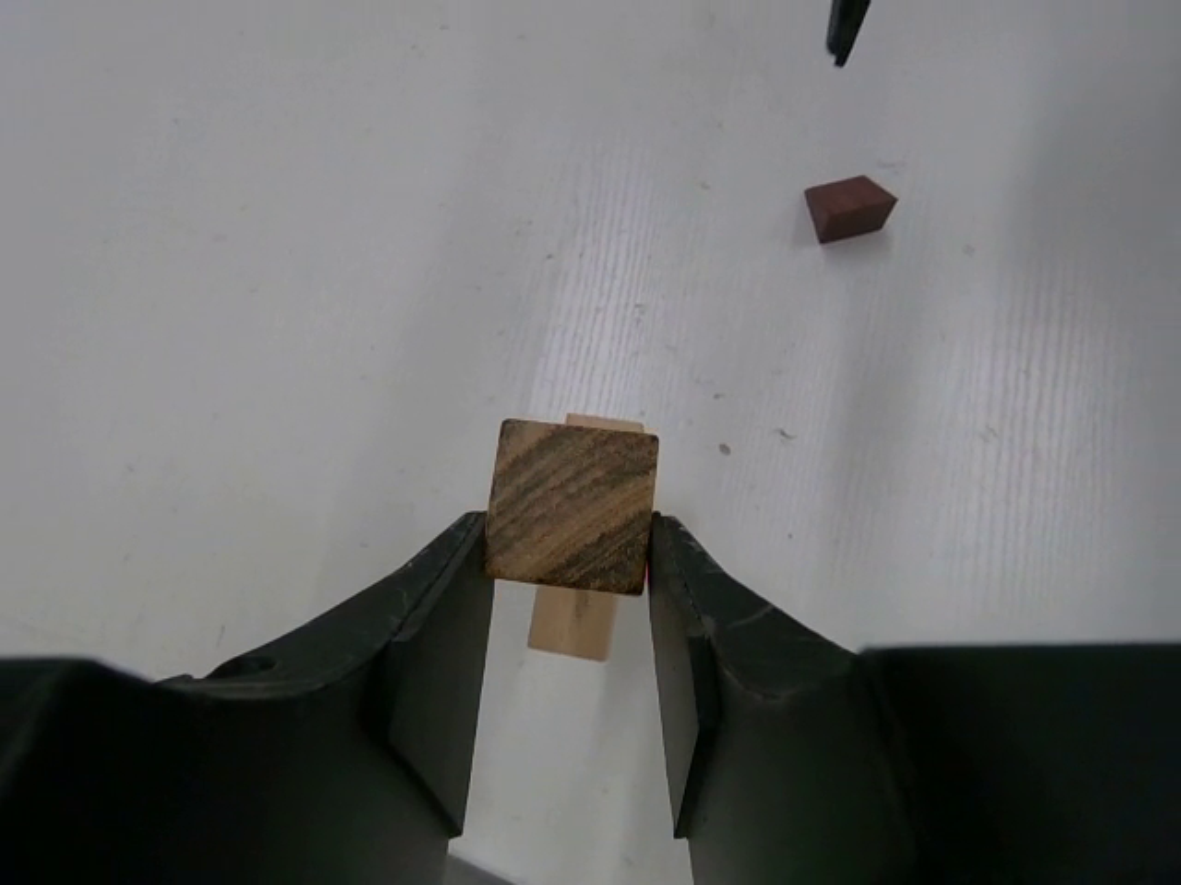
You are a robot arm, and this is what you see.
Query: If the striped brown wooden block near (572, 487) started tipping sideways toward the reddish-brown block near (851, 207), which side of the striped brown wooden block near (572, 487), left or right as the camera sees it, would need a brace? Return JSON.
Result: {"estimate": "right"}
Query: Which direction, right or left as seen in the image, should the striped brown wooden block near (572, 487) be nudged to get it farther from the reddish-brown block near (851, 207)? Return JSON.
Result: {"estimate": "left"}
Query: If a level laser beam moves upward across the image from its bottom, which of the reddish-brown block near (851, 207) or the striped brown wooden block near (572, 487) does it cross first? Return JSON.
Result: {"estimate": "the striped brown wooden block"}
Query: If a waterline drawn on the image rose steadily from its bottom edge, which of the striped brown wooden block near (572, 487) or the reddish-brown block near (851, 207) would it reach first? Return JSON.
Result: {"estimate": "the striped brown wooden block"}
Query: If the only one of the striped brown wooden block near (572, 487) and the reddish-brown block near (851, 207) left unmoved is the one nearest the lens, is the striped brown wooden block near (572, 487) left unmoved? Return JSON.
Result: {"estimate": "yes"}
